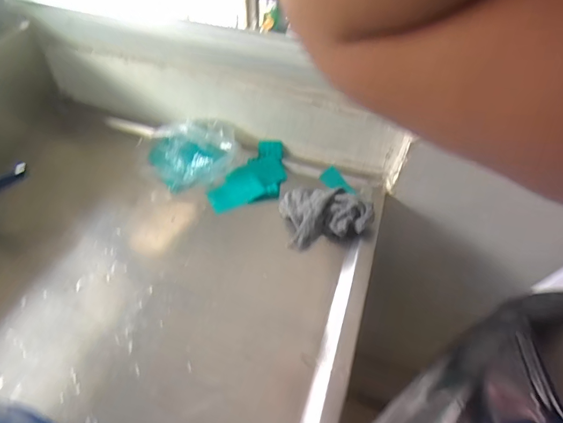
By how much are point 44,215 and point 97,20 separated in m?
0.455

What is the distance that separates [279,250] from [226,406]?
0.203 meters

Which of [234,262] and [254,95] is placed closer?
[234,262]

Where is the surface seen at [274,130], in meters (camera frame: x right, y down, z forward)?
(-0.011, -0.130, 0.628)

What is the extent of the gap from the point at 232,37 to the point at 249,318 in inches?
15.22

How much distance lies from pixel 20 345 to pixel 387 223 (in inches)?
21.59

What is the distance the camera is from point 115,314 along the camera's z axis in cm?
46.9

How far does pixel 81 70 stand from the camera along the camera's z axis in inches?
25.87

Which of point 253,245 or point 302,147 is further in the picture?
point 302,147

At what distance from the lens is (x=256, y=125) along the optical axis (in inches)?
24.80

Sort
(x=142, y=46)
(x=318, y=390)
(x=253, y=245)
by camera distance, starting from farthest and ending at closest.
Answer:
(x=142, y=46)
(x=253, y=245)
(x=318, y=390)

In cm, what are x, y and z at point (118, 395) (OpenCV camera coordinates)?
(-17.2, 19.4, 41.3)

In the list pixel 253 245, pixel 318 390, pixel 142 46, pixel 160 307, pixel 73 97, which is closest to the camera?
pixel 318 390

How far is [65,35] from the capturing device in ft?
2.021

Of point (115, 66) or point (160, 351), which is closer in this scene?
point (160, 351)

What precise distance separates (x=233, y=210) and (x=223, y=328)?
0.584 feet

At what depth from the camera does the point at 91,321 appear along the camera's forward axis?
1.517 feet

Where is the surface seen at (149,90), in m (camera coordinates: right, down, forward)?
(-0.215, -0.197, 0.638)

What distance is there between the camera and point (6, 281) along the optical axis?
1.899 ft

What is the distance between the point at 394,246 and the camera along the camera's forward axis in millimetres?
749

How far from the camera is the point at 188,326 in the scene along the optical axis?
0.466m

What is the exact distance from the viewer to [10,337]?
1.458 feet

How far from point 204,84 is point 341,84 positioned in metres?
0.433
